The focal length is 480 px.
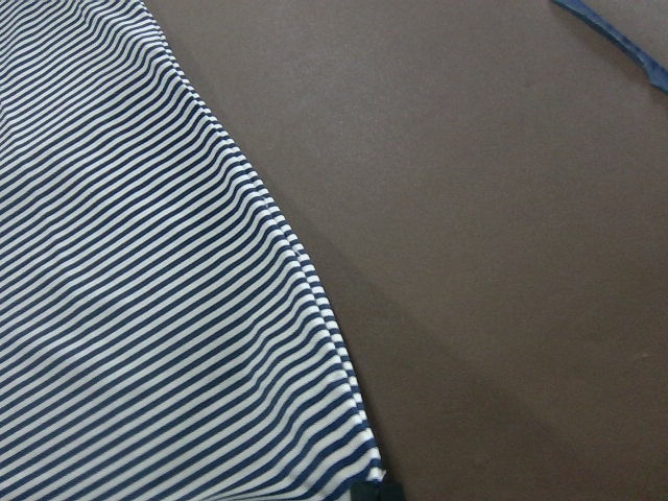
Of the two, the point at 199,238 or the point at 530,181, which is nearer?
the point at 530,181

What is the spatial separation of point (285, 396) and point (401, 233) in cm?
8.8

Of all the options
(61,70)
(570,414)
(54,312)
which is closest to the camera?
(570,414)

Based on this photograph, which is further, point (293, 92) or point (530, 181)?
point (293, 92)

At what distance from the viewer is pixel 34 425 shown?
224 millimetres

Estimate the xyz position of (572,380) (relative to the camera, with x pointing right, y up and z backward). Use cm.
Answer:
(9.4, -5.2, -19.1)

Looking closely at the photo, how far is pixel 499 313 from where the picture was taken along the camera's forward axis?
204mm

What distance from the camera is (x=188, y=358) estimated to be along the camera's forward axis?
0.22 m

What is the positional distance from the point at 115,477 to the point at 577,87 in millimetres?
272

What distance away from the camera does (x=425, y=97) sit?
0.787ft

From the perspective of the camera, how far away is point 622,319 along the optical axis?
19.3cm

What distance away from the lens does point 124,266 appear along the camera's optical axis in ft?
0.80

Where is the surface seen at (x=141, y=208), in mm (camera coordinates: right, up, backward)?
(-101, 21, -252)

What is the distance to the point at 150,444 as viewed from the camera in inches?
8.36

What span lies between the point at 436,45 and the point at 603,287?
0.466ft

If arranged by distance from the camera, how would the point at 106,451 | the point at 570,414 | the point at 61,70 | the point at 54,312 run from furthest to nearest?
the point at 61,70, the point at 54,312, the point at 106,451, the point at 570,414

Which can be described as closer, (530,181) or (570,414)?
(570,414)

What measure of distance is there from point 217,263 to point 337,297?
0.200ft

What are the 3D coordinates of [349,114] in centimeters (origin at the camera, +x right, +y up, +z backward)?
(0.7, 6.9, -24.7)

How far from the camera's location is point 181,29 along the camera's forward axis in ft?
0.95

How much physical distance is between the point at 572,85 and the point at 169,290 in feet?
0.70

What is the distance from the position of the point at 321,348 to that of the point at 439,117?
125mm

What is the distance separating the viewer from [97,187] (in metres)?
0.26
